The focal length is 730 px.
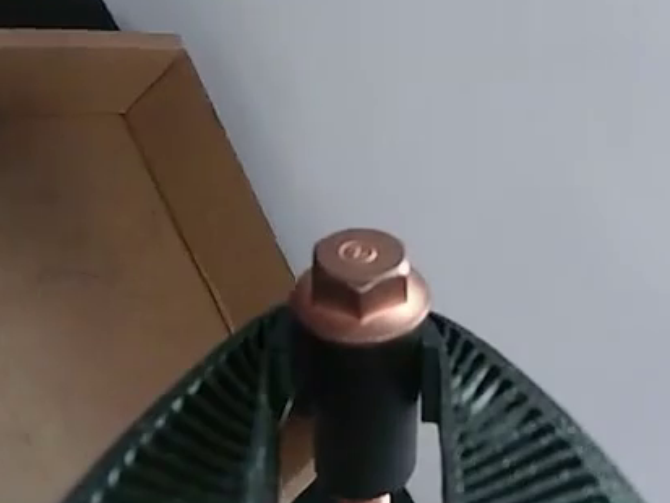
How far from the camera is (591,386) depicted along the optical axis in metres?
0.30

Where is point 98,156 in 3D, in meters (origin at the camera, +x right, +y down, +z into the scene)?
(-0.090, -0.037, 0.289)

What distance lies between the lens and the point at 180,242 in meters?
0.30

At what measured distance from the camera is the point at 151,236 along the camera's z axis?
295 millimetres

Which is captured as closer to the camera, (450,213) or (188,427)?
(188,427)

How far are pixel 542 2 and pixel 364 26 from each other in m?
0.07

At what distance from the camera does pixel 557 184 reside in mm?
265

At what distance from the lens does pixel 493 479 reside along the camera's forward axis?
0.09m

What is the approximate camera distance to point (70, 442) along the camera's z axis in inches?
9.36

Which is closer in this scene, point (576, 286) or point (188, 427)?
point (188, 427)

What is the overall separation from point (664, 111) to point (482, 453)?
18.3 centimetres

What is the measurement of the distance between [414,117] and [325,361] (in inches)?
6.89

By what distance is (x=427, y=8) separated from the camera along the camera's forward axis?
0.25 meters

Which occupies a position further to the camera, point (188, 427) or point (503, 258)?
point (503, 258)

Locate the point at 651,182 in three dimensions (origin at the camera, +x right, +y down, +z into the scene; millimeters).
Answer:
(111, -24, 251)

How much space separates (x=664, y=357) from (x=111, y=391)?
20.4 centimetres

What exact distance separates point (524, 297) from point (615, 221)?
4.9 centimetres

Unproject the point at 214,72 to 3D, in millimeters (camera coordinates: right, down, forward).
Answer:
(-48, -72, 295)

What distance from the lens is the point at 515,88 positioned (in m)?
0.25

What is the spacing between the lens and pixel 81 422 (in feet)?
0.80
